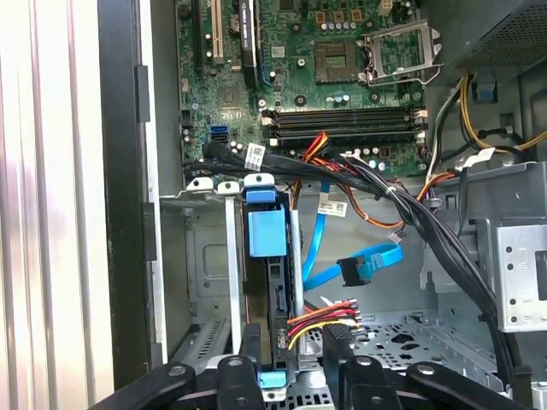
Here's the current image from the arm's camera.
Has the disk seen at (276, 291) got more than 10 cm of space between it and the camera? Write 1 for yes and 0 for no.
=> 1
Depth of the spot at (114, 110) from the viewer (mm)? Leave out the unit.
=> 179
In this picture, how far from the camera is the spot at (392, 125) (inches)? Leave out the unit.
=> 13.2
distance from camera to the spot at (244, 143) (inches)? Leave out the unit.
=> 13.3
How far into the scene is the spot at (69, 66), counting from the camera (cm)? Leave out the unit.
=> 35.5
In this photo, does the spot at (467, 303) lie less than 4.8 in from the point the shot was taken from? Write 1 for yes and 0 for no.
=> 0
